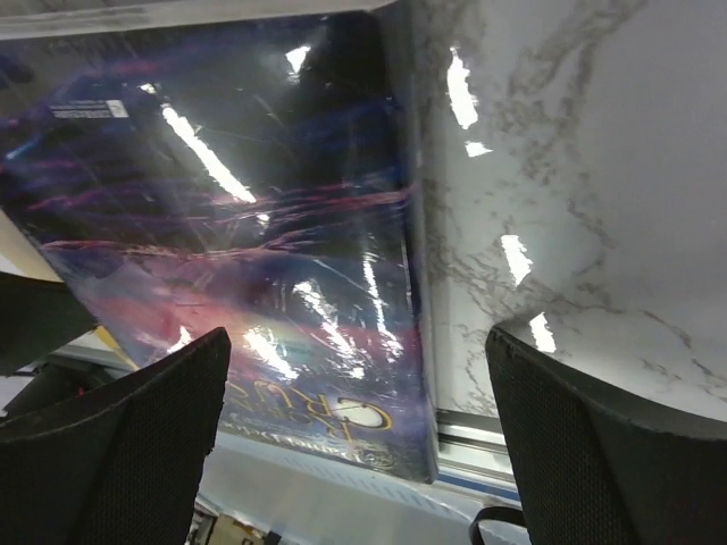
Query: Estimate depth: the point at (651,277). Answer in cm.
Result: approx. 10.7 cm
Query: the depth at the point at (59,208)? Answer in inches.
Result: approx. 5.5 in
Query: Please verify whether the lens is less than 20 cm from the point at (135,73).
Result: yes
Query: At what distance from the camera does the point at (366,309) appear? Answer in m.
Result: approx. 0.131 m
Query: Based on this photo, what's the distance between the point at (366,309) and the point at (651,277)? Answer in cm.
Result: approx. 7.4 cm
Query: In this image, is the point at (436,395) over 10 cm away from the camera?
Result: yes
